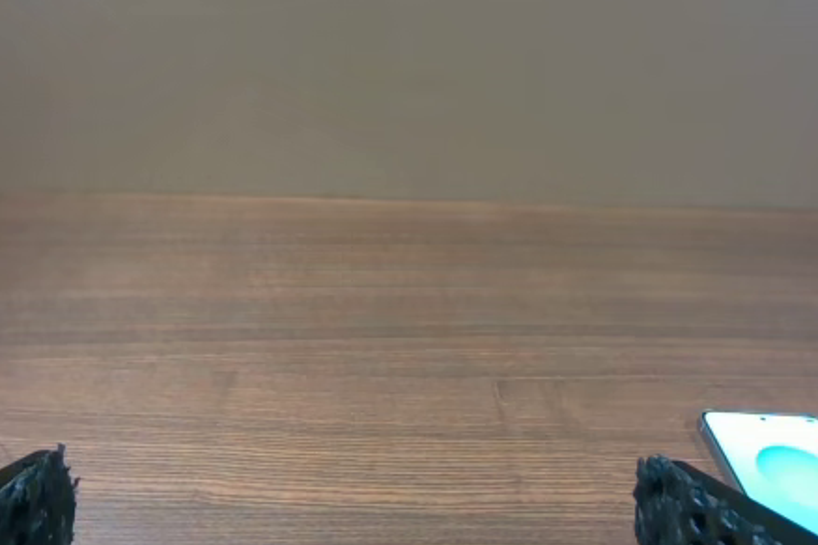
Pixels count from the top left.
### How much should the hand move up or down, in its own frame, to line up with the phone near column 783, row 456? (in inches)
down by 6.2

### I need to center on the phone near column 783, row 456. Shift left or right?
right

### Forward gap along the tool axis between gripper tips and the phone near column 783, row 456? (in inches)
6.9

